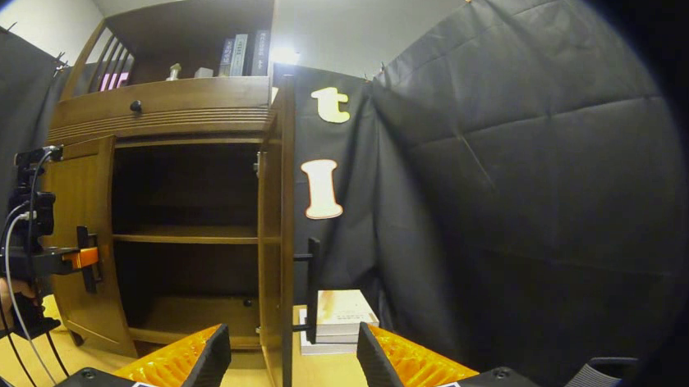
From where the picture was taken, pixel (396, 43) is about 1391 mm away.
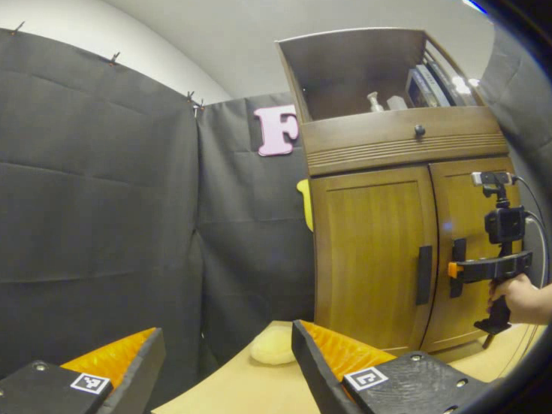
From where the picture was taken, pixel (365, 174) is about 511 mm away.
